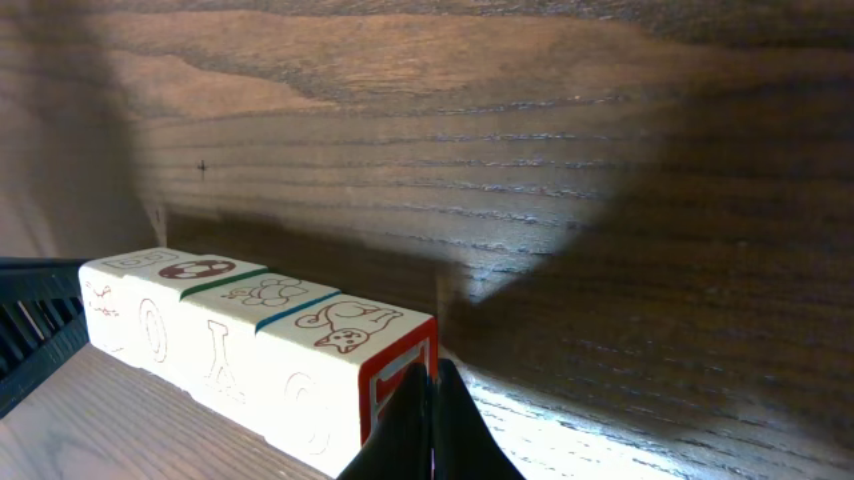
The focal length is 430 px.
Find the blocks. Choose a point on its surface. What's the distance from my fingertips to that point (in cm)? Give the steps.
Where the fingertips would meet: at (422, 397), depth ≈ 9.5 cm
Blocks: at (228, 332), depth ≈ 10.1 cm
Forward = object depth - fingertip depth = 10.1 - 9.5 = 0.6 cm
Right of the fingertips ≈ -4.5 cm
Down from the fingertips ≈ -1.3 cm
Total distance = √(forward² + right² + down²) = √(0.6² + (-4.5)² + (-1.3)²) = 4.7 cm
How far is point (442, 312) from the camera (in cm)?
10.3
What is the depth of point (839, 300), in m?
0.065
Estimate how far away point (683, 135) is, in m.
0.072
